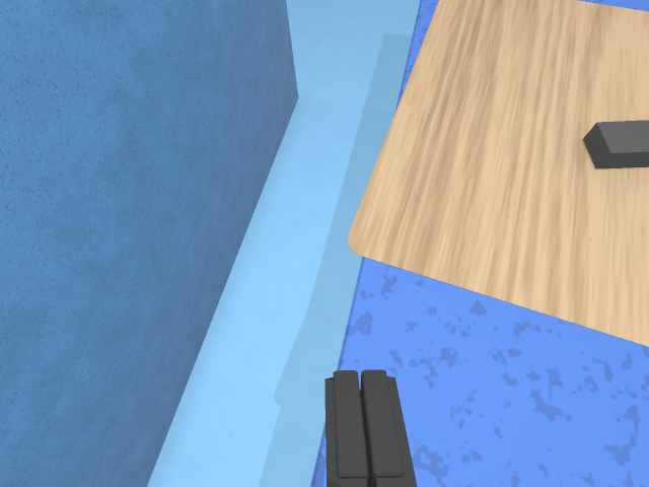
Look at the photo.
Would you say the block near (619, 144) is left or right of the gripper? Right
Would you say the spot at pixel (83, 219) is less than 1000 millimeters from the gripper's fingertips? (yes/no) Yes
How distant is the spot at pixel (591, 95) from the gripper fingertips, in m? 0.324 meters
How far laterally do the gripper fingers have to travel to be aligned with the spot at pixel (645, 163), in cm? 22.2 centimeters right
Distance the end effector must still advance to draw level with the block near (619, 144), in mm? 178 millimeters
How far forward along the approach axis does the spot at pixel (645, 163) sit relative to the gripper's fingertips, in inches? 7.0 inches
